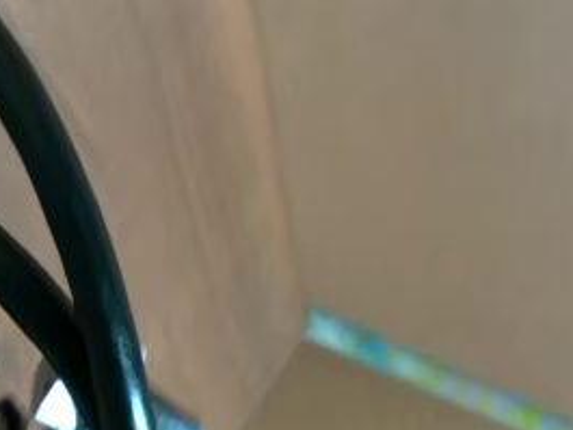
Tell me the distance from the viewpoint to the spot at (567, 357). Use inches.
The range from the camera to the spot at (567, 357) is 35.3 in.
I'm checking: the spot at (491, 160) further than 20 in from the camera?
Yep
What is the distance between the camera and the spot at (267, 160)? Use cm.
Along the camera's viewing axis, the spot at (267, 160) is 87.0 cm out.
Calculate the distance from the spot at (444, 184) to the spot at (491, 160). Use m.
Going straight from the spot at (444, 184) to the spot at (491, 160) covers 0.068 m.
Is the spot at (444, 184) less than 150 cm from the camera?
Yep
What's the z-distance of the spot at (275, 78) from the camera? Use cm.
The distance between the lens and the spot at (275, 78) is 80.2 cm.
